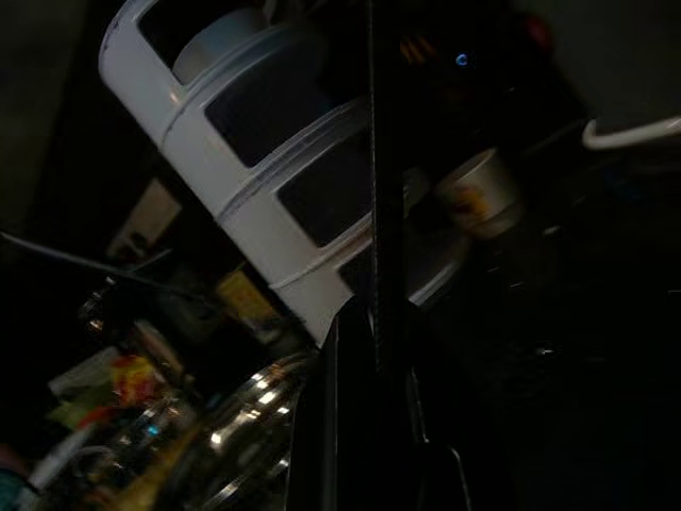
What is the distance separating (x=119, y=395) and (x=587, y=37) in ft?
3.374

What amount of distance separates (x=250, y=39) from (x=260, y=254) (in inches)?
8.77

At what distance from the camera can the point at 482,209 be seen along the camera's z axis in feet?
1.615

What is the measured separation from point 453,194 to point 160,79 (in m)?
0.336

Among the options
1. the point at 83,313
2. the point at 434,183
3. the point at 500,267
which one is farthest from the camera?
the point at 83,313

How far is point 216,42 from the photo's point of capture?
446mm

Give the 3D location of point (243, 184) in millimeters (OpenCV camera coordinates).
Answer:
(-103, -63, 447)

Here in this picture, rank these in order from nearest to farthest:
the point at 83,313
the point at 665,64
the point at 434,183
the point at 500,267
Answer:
1. the point at 665,64
2. the point at 500,267
3. the point at 434,183
4. the point at 83,313

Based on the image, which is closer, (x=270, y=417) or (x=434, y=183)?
(x=270, y=417)

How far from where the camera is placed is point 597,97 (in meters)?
0.374

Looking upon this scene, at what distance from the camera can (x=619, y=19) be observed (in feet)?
1.085

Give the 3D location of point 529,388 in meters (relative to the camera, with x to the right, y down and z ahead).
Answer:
(0.108, 0.083, 0.250)

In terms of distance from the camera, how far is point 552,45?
37.8 cm

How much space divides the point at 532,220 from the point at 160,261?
608 mm

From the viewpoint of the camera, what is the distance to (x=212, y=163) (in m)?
0.453

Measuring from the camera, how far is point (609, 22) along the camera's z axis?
13.18 inches

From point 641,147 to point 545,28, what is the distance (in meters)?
0.130

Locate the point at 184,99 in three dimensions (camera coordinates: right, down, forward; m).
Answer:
(-0.158, -0.146, 0.432)

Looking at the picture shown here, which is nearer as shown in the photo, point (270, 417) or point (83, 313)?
point (270, 417)

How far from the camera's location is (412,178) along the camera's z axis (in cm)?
48.0

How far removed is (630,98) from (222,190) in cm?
38.4

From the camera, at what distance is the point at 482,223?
49.9 centimetres
